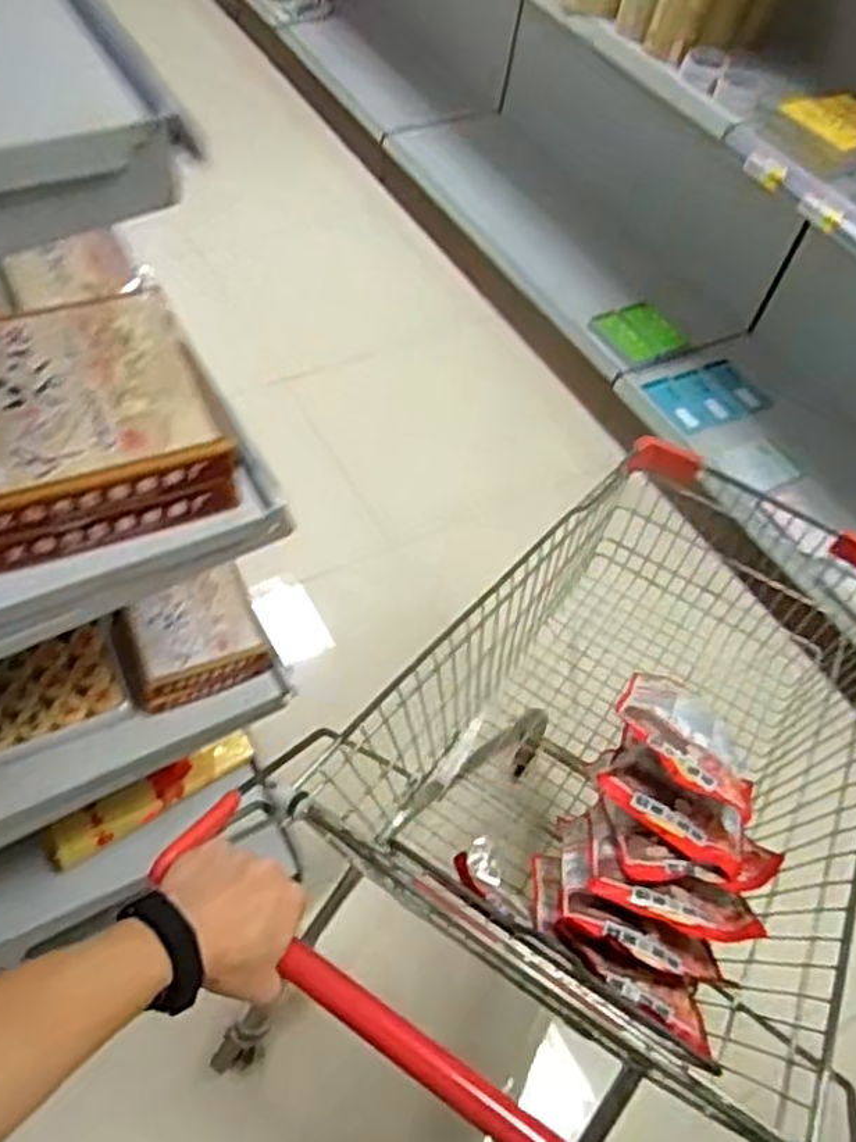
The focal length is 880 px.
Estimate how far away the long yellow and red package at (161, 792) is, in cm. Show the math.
Endpoints: (47, 856), (248, 735)
True span: about 28.8 cm
Span in the image = sqrt((248 - 47)^2 + (856 - 735)^2) = 235 px
Distance = focal length * true span / span in the image = 880 * 28.8 / 235 = 107.8 cm
